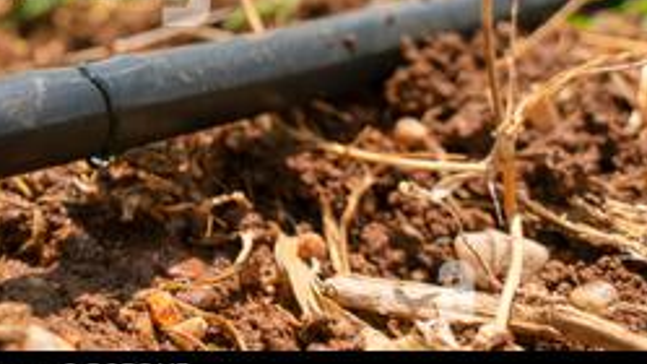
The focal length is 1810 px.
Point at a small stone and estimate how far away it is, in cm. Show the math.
Location: (497, 256)
Opposite edges: (456, 250), (546, 261)
Size in pixels = √((546 - 456)² + (261 - 250)²) = 91 px
True size ≈ 1.9 cm
Distance = focal length · true size / size in pixels = 1810 · 1.9 / 91 = 37.8 cm
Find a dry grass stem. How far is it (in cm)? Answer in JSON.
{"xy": [489, 11], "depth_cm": 38.7}
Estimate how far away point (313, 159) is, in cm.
41.2
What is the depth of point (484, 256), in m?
0.38
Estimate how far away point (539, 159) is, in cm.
40.3
